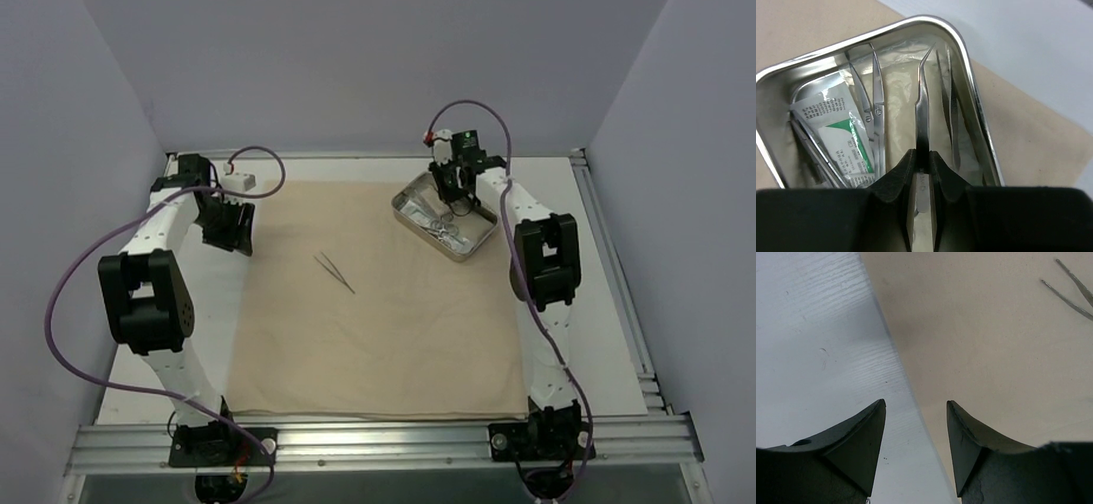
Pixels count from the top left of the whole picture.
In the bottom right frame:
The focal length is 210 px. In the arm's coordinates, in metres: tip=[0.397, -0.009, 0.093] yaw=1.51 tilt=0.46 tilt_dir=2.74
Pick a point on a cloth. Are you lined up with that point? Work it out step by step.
Cloth: pixel (993, 346)
Where the gripper would land: (908, 364)
Offset right in the image ≈ 0.092 m
Offset up in the image ≈ 0.016 m
Image right, in the arm's axes = (cos(yaw), sin(yaw)) = (cos(1.51), sin(1.51)) = (0.061, 0.998)
Image up, in the arm's axes = (-sin(yaw), cos(yaw)) = (-0.998, 0.061)
Move = offset right × image right + offset up × image up = 0.092 × (0.061, 0.998) + 0.016 × (-0.998, 0.061) = (-0.010, 0.093) m
New position = tip + move = (0.397, -0.009) + (-0.010, 0.093) = (0.387, 0.084) m
Length of the move = √((-0.010)² + 0.093²) = 0.094 m
Lined up (within 0.02 m)? 0.094 ≥ 0.02, so no
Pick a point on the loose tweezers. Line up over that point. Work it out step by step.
Loose tweezers: pixel (1083, 290)
Where the gripper would land: (908, 364)
Offset right in the image ≈ 0.182 m
Offset up in the image ≈ 0.072 m
Image right, in the arm's axes = (cos(yaw), sin(yaw)) = (cos(1.51), sin(1.51)) = (0.061, 0.998)
Image up, in the arm's axes = (-sin(yaw), cos(yaw)) = (-0.998, 0.061)
Move = offset right × image right + offset up × image up = 0.182 × (0.061, 0.998) + 0.072 × (-0.998, 0.061) = (-0.061, 0.186) m
New position = tip + move = (0.397, -0.009) + (-0.061, 0.186) = (0.336, 0.177) m
Length of the move = √((-0.061)² + 0.186²) = 0.196 m
Lined up before moving (within 0.02 m)? 0.196 ≥ 0.02, so no
